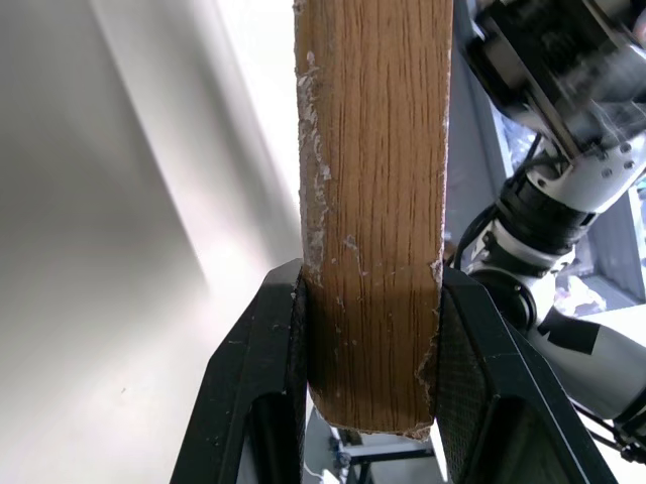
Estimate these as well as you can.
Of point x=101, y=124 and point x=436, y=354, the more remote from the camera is point x=101, y=124.
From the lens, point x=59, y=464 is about 4.1 inches away.
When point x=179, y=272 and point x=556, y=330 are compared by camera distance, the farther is point x=556, y=330.
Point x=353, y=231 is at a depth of 2.9 inches.
